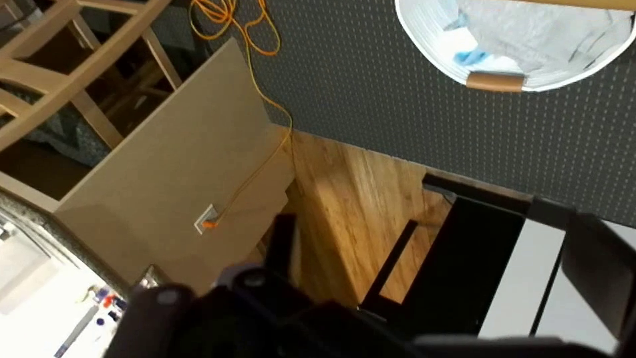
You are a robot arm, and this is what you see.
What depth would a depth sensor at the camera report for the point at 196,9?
about 1.89 metres
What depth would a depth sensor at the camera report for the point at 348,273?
about 3.04 metres
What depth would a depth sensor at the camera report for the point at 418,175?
about 1.93 metres
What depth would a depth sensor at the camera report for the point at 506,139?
about 1.51 metres
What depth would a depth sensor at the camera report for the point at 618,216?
about 1.48 metres
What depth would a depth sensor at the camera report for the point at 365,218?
about 2.42 metres
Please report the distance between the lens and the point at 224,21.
about 1.86 metres
